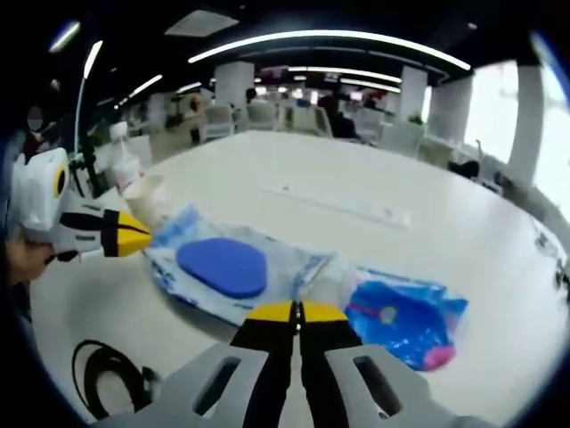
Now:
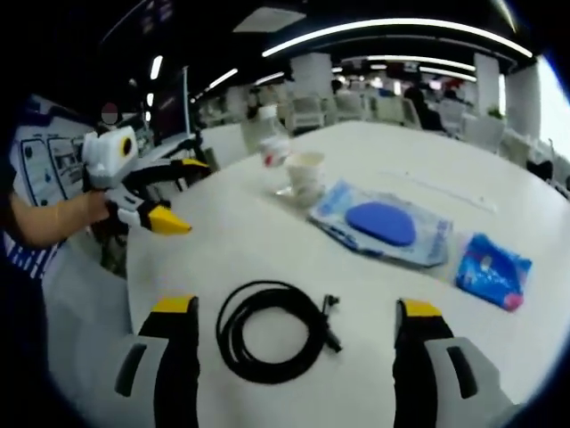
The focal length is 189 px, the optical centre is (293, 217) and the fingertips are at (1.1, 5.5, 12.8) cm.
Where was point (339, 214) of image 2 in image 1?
[171, 249]
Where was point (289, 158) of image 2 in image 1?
[134, 184]
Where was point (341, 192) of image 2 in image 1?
[187, 222]
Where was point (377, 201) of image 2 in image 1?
[226, 237]
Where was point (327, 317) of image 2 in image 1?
[150, 394]
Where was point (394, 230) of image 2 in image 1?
[235, 276]
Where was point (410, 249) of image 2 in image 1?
[253, 304]
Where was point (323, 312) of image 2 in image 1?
[143, 386]
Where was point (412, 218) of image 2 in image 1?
[268, 257]
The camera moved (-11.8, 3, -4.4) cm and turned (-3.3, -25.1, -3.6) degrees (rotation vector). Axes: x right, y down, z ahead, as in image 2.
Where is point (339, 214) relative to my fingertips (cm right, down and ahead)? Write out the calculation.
Same point in image 1: (171, 249)
Lens distortion: too large to triangulate
Depth ≈ 28.8 cm
Right of the camera ≈ 7.2 cm
Down from the camera ≈ -0.4 cm
Offset = (right, down, depth) - fingertips = (7.2, -0.4, 28.8) - (1.1, 5.5, 12.8) = (6.1, -5.9, 16.0) cm
Between the fingers? no
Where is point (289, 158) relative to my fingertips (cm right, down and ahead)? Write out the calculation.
Same point in image 1: (134, 184)
Lens distortion: too large to triangulate
Depth ≈ 32.4 cm
Right of the camera ≈ -0.6 cm
Down from the camera ≈ -10.4 cm
Offset = (right, down, depth) - fingertips = (-0.6, -10.4, 32.4) - (1.1, 5.5, 12.8) = (-1.7, -15.9, 19.6) cm
Between the fingers? no
